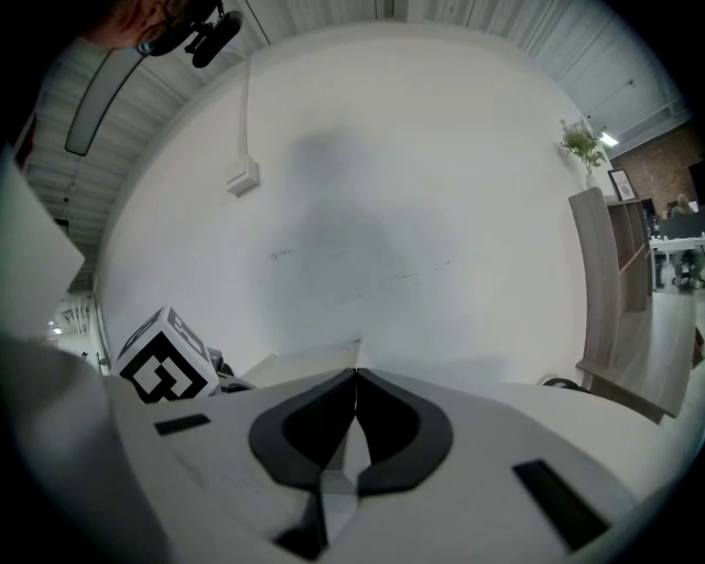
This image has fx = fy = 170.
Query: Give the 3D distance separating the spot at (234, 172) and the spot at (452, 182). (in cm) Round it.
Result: 56 centimeters
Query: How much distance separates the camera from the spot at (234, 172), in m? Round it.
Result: 0.34 meters
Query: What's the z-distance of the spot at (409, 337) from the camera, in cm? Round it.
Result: 35 centimeters
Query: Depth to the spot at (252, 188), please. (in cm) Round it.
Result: 39 centimeters
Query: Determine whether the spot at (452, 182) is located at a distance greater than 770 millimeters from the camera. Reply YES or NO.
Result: NO
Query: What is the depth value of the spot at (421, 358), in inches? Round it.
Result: 14 inches
